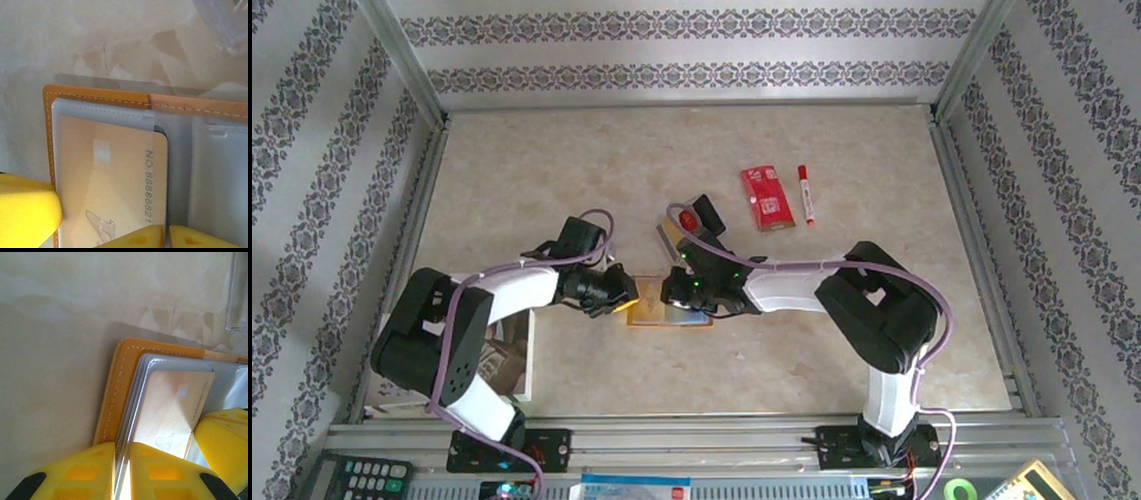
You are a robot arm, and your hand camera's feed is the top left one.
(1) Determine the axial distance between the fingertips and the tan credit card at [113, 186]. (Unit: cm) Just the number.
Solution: 1.6
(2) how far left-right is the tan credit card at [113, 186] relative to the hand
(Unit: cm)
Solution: 1.9 to the left
